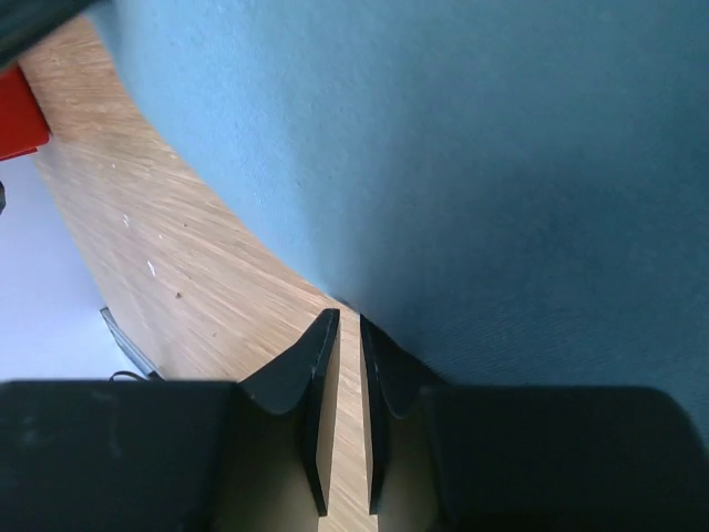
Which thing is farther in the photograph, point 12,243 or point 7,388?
point 12,243

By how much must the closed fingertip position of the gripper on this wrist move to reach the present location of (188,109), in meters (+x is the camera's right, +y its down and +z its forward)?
(-0.063, -0.079, 0.020)

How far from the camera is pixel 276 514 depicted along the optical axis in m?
0.06

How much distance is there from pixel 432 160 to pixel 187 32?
0.339ft

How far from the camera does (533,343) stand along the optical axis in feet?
0.34

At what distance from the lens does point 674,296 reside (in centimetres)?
8.0

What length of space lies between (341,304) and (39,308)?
2.352 ft

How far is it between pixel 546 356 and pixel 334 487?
0.710 ft

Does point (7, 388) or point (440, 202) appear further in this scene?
point (440, 202)

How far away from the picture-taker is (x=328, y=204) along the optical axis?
135 mm

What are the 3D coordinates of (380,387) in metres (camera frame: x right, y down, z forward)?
(0.005, 0.023, 0.082)

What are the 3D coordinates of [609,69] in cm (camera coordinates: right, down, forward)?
(4.3, -3.3, 7.2)

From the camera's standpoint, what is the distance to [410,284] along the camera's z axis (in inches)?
4.87

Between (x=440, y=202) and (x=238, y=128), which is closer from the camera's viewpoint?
(x=440, y=202)

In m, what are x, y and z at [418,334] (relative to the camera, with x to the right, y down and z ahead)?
(0.018, 0.020, 0.128)

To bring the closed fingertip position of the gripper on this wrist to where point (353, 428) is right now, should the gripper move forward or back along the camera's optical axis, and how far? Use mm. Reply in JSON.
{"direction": "forward", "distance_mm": 60}

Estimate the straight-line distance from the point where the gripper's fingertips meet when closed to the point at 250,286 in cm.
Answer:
8.7

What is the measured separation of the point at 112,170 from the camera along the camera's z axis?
0.30 m

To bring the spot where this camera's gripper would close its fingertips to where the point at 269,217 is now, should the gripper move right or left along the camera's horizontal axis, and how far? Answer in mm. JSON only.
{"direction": "left", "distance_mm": 30}

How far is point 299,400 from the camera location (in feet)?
0.22

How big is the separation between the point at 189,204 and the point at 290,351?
0.16m

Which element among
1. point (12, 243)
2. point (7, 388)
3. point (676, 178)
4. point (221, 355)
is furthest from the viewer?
point (12, 243)

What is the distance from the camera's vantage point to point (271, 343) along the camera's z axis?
235mm

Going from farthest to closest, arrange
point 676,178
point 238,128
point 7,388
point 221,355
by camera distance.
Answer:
point 221,355, point 238,128, point 676,178, point 7,388

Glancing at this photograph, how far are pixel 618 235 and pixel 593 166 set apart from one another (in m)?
0.01

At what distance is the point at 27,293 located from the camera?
66.2cm
